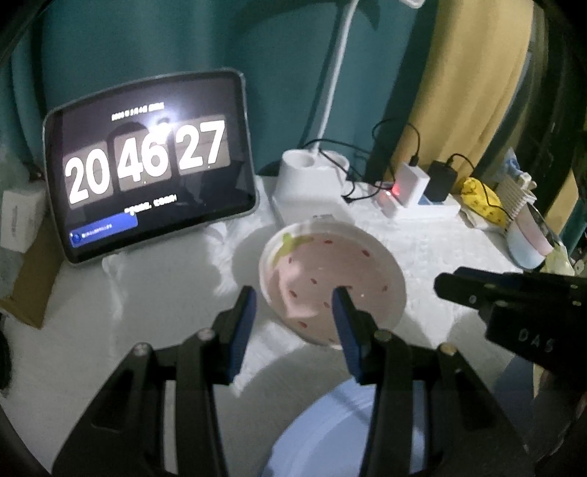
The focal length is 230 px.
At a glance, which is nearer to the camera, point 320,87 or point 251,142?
point 320,87

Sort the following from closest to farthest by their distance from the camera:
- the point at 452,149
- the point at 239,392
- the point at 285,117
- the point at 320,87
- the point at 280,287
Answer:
the point at 239,392
the point at 280,287
the point at 320,87
the point at 285,117
the point at 452,149

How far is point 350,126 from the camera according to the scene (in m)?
0.295

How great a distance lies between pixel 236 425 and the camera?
0.120 m

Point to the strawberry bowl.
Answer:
(332, 283)

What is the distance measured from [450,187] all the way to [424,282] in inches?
7.68

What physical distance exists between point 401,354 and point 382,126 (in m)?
0.363

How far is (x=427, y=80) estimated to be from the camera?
226mm

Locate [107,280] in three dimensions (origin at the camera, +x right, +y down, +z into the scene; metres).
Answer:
(-0.196, 0.047, 0.176)

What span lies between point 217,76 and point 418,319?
354 mm

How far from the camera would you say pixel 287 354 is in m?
0.170

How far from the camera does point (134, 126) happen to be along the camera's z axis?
0.168 m

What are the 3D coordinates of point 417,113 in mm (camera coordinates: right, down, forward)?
(194, -190, 271)

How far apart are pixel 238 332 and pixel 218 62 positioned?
29.5 centimetres

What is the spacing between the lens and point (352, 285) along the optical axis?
21.5cm

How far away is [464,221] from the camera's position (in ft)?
1.177

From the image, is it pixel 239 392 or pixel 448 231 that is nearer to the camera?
pixel 239 392

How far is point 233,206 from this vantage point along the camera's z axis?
0.252m

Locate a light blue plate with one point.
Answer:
(330, 432)
